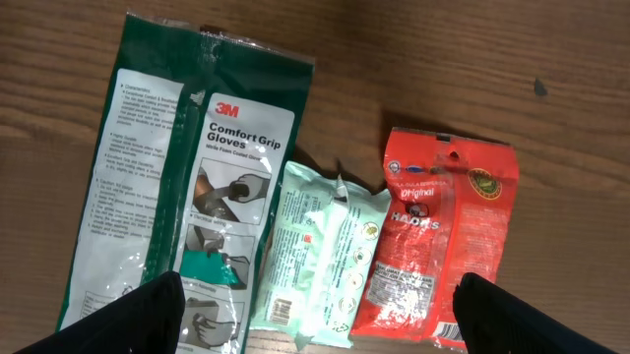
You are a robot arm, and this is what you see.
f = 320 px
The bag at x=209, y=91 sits 0.18 meters from the gripper's fingertips.
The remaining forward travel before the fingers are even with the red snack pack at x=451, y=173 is 0.14 meters.
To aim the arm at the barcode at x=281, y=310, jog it 0.03 meters to the left and 0.11 meters down.
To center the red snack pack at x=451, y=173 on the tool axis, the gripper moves 0.10 meters to the right and 0.03 meters down.
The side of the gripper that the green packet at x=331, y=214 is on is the right.
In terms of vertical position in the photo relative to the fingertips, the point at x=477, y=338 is further down.
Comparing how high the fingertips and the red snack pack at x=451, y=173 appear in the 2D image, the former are lower.
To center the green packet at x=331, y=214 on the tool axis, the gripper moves 0.01 meters to the right and 0.05 meters down.
